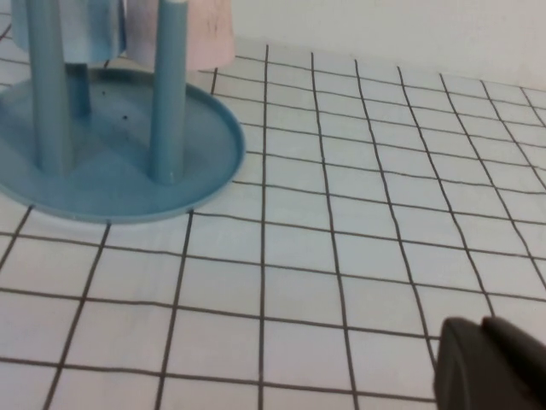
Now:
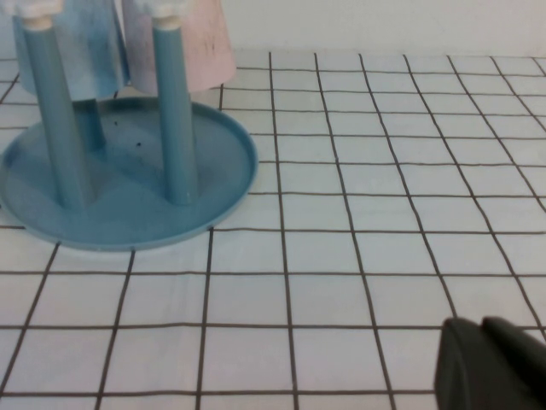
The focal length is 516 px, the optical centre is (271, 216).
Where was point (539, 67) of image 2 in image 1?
[526, 97]
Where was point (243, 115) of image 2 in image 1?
[234, 103]
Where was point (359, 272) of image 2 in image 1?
[335, 272]
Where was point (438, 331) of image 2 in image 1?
[406, 337]
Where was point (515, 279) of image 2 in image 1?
[485, 296]
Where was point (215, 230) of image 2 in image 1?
[195, 213]
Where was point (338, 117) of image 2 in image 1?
[328, 118]
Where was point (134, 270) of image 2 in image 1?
[108, 243]
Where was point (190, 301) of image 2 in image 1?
[163, 282]
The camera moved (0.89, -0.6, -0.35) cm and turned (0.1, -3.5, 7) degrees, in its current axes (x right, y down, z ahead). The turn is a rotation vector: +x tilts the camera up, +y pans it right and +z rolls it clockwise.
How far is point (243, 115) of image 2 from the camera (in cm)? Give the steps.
In image 1: (234, 103)
Lens distortion: small
With the camera's turn undone = (234, 103) rotated by (-0.1, 3.5, -7) degrees = (252, 108)
Disparity in x = 252 - 243 = 9 px, too small to triangulate
Depth by eye ≈ 46.7 cm
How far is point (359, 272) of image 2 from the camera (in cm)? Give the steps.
In image 1: (335, 272)
Lens distortion: small
With the camera's turn undone = (335, 272) rotated by (-0.1, 3.5, -7) degrees = (374, 263)
Disparity in x = 374 - 359 = 15 px
Pixels from centre = 374 - 271 = 103 px
Depth = (focal length × move right - pixels from centre × move ahead) / disparity = (516 × 0.89 - 103 × (-0.35)) / 15 = (459.24 - (-36.05)) / 15 = 495.29 / 15 = 33.0 cm
